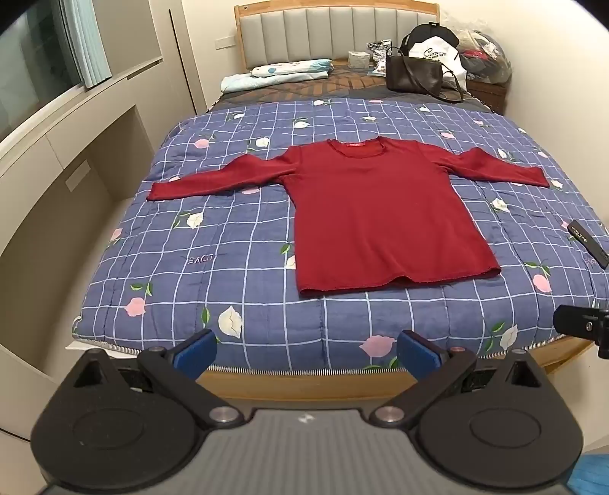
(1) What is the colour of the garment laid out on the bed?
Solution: Dark red
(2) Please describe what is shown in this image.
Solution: A robotic gripper faces a bed on which a long-sleeved red top is spread out over a blue checked quilt with a floral pattern, with a handbag and folded fabric near the headboard.
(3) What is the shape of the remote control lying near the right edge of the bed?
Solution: Long, narrow and rectangular
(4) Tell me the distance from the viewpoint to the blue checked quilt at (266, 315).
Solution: 45.3 centimetres from the camera.
